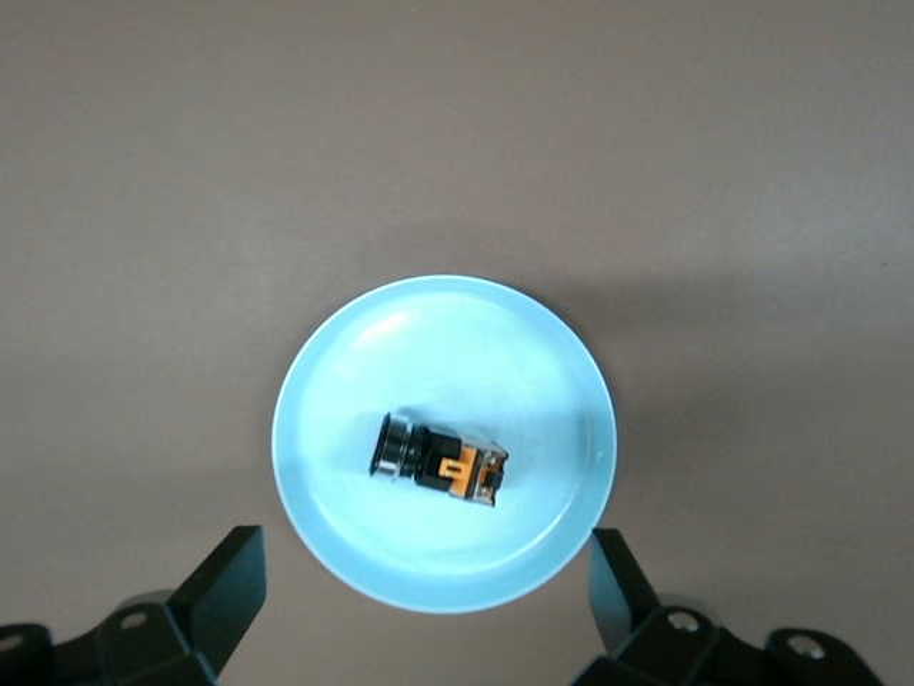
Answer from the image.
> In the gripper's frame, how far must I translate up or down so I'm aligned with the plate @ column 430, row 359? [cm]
4.4 centimetres up.
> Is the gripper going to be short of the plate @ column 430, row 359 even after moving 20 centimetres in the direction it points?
No.
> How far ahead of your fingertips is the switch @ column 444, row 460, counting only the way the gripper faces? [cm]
Approx. 11.5 centimetres.
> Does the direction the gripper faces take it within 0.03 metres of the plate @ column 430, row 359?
No.
